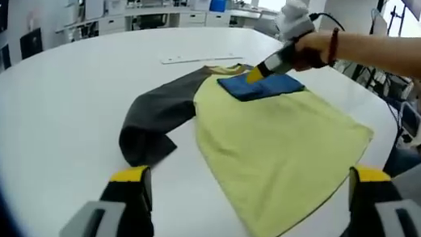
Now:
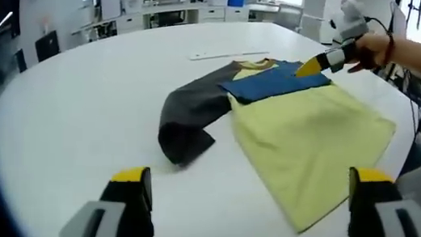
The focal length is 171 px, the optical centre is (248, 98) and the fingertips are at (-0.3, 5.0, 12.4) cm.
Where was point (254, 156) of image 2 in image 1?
[215, 164]
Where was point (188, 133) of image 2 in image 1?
[150, 138]
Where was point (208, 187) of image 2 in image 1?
[166, 194]
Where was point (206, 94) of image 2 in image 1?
[172, 98]
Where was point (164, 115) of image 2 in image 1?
[128, 118]
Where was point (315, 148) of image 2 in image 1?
[281, 156]
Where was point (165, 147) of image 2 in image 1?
[126, 152]
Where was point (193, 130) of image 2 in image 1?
[155, 135]
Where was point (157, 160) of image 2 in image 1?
[117, 165]
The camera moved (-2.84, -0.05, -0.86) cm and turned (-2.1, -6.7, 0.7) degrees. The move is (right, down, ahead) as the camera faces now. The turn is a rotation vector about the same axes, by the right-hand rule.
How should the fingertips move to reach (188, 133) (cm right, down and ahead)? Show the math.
In image 1: (150, 138)
Lens distortion: too large to triangulate
Estimated depth ≈ 24.6 cm
Right of the camera ≈ -9.1 cm
Down from the camera ≈ 5.3 cm
Offset = (right, down, depth) - fingertips = (-9.1, 5.3, 24.6) - (-0.3, 5.0, 12.4) = (-8.8, 0.3, 12.2) cm
Would the fingertips close on that exact spot? no
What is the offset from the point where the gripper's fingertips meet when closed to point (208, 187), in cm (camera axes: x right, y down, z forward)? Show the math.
In image 1: (166, 194)
Lens distortion: too large to triangulate
Estimated depth ≈ 19.5 cm
Right of the camera ≈ -5.2 cm
Down from the camera ≈ 11.5 cm
Offset = (right, down, depth) - fingertips = (-5.2, 11.5, 19.5) - (-0.3, 5.0, 12.4) = (-4.9, 6.5, 7.1) cm
Would the fingertips close on that exact spot? no
